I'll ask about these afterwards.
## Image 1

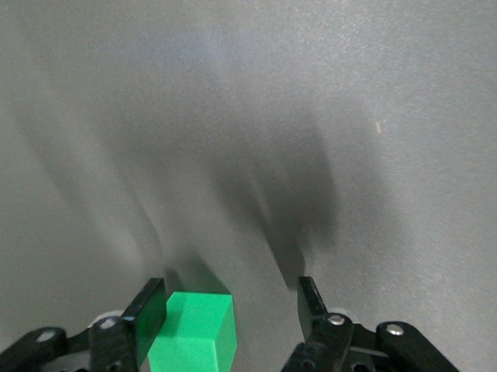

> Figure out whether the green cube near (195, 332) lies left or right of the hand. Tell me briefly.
Going by the photo, left.
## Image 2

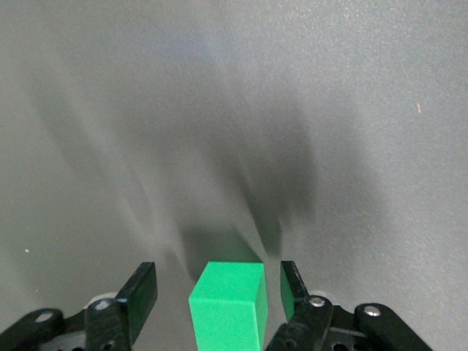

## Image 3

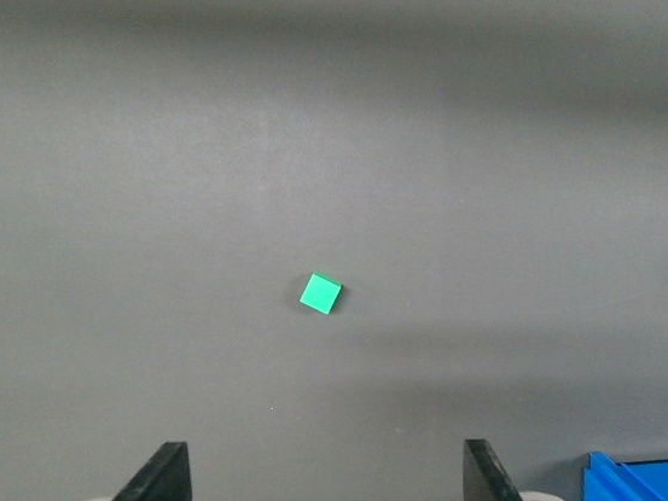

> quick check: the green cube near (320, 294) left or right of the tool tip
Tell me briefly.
My answer: left.
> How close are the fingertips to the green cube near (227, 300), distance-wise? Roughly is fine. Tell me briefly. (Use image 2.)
About 3 centimetres.
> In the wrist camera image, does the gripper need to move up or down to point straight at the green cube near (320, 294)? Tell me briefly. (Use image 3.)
Up, in the camera frame.
